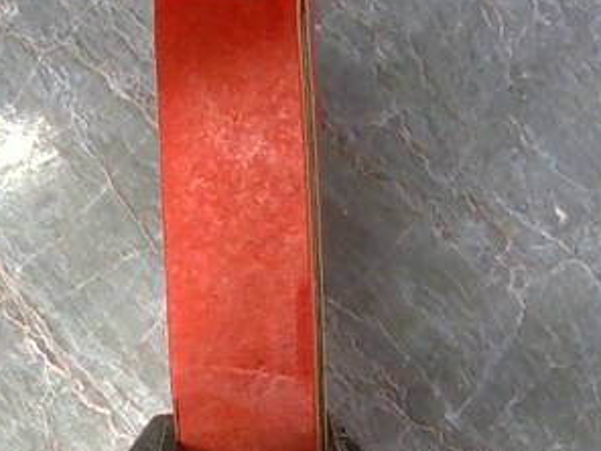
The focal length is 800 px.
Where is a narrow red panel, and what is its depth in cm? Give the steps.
Position in the image: (242, 295)
Endpoints: (169, 338), (319, 334)
Size in the image = √((319 - 169)² + (338 - 334)²) = 150 px
Physical size ≈ 2.3 cm
Depth = focal length × physical size / size in the image = 800 × 2.3 / 150 = 12.3 cm
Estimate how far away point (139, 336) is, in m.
0.210
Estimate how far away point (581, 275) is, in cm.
19.6
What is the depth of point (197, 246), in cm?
12.1
